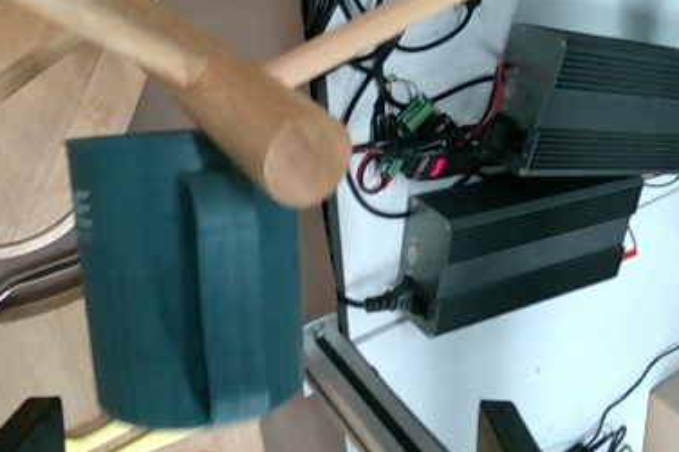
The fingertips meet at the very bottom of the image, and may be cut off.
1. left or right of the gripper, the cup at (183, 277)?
left
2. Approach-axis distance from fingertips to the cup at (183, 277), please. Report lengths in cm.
~4.8 centimetres
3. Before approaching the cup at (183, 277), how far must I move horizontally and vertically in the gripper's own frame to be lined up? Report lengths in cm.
left 2.9 centimetres and up 2.8 centimetres
